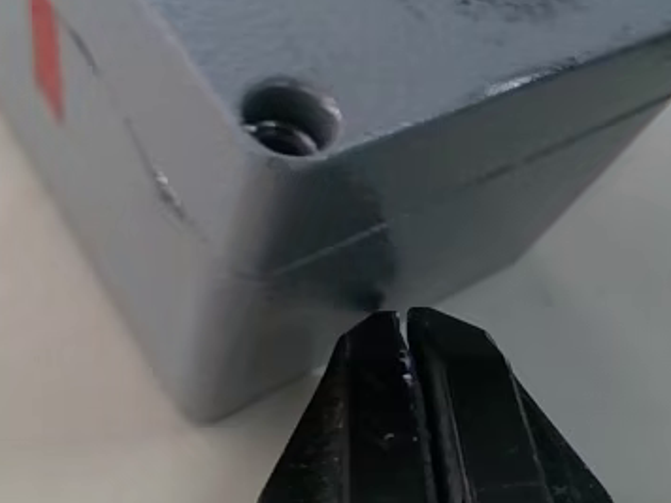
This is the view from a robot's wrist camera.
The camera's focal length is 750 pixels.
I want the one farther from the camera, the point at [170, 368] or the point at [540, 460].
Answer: The point at [170, 368]
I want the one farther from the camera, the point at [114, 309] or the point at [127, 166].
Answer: The point at [114, 309]
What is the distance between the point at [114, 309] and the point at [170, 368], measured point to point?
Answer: Approx. 19 mm
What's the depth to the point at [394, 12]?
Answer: Approx. 67 mm
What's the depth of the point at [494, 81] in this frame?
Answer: Approx. 65 mm
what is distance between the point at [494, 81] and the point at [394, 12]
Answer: Approx. 11 mm
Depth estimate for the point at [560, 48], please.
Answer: Approx. 70 mm
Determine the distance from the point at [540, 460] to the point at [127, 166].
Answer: Approx. 50 mm
